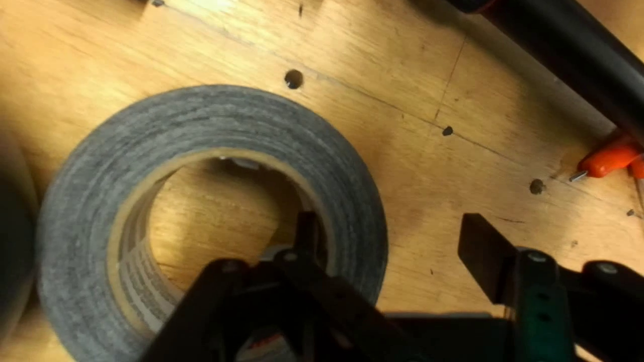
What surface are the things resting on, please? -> A scratched wooden surface with small holes
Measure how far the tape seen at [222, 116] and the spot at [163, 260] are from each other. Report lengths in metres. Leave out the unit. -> 0.088
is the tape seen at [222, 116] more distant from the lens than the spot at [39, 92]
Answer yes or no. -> No.
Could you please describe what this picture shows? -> A large roll of grey tape lies on a worn wooden surface, with black gripper fingers at the bottom and a black cylindrical object and something orange with a metal tip at the right.
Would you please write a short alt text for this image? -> A close-up of a roll of grey tape seen from above a gripper.
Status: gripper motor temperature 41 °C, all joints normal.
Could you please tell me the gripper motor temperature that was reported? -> 41 °C
